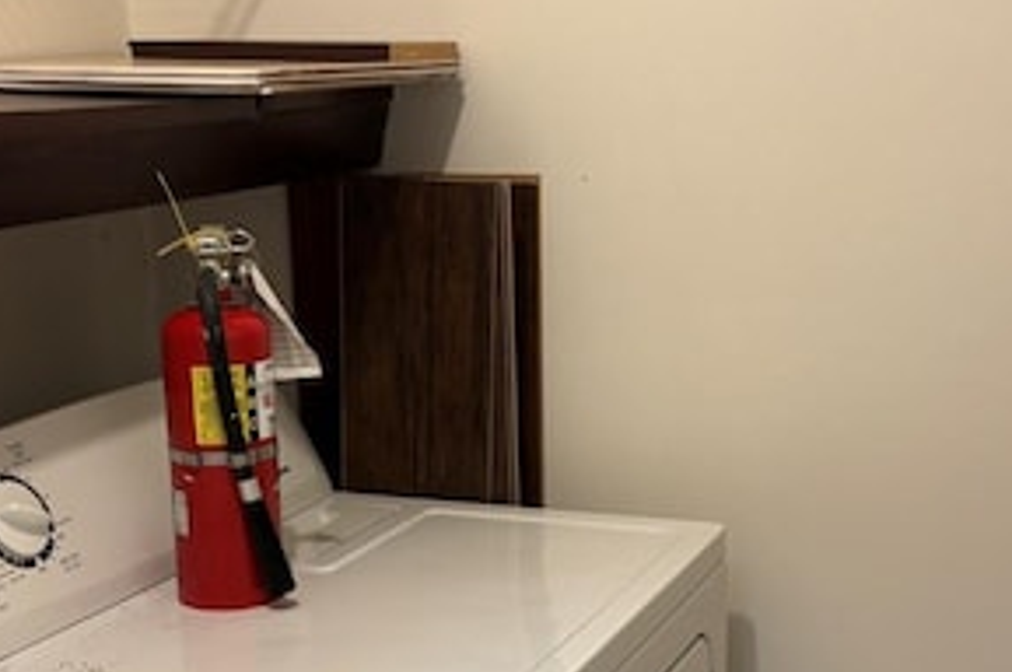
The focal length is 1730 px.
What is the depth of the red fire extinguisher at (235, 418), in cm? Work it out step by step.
Edges: (204, 229), (238, 610)
Physical span ≈ 37.8 cm
Span in the image = √((238 − 204)² + (610 − 229)²) = 383 px
Depth = focal length × physical span / span in the image = 1730 × 37.8 / 383 = 170.7 cm
